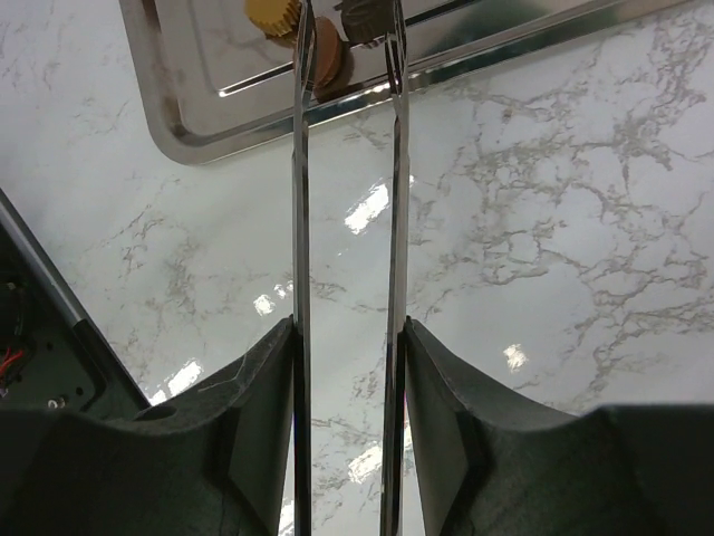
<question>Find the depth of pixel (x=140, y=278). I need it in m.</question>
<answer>0.301 m.</answer>
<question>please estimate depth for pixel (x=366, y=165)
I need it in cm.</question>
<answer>25.5 cm.</answer>
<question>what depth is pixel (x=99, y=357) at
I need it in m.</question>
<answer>0.310 m.</answer>
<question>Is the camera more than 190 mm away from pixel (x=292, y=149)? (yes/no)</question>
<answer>Yes.</answer>
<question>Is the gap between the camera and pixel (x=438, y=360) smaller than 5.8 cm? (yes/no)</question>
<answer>No.</answer>
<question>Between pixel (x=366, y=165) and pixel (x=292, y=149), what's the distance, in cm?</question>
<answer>4.6 cm.</answer>
